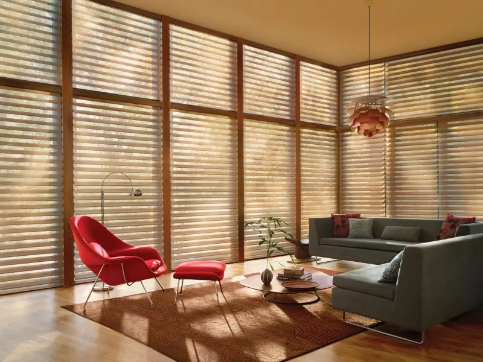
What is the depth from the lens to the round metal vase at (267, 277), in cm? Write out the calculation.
Opposite edges: (266, 268), (266, 285)
Actual span parallel to the image plane ≈ 18.6 cm
Apparent span = 285 - 268 = 17 px
Focal length ≈ 450 px
Distance = focal length * actual span / apparent span = 450 * 18.6 / 17 = 492.4 cm
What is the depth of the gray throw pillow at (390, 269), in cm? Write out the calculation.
Opposite edges: (402, 250), (384, 283)
Actual span parallel to the image plane ≈ 31.9 cm
Apparent span = sqrt((402 - 384)^2 + (283 - 250)^2) = 38 px
Distance = focal length * actual span / apparent span = 450 * 31.9 / 38 = 377.8 cm
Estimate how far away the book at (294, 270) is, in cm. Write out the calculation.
Opposite edges: (283, 270), (304, 270)
Actual span parallel to the image plane ≈ 22.4 cm
Apparent span = 304 - 283 = 21 px
Distance = focal length * actual span / apparent span = 450 * 22.4 / 21 = 480.0 cm
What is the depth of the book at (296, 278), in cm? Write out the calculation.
Opposite edges: (276, 278), (312, 277)
Actual span parallel to the image plane ≈ 39.0 cm
Apparent span = sqrt((312 - 276)^2 + (278 - 277)^2) = 36 px
Distance = focal length * actual span / apparent span = 450 * 39.0 / 36 = 487.5 cm
